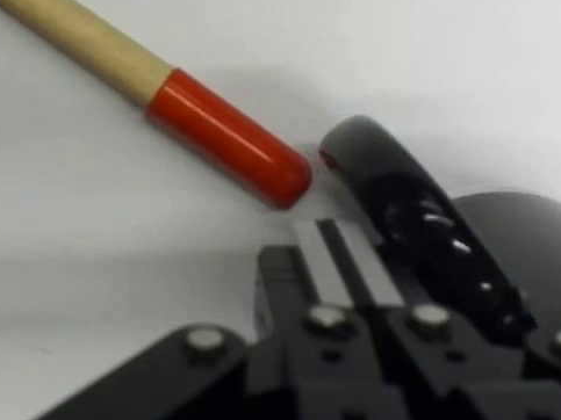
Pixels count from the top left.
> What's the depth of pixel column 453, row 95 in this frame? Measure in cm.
24.6 centimetres
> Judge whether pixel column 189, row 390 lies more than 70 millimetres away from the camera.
yes
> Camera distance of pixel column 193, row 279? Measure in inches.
10.1 inches
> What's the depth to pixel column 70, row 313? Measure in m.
0.259 metres
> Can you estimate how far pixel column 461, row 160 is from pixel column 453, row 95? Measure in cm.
1.9 centimetres
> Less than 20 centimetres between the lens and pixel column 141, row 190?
no
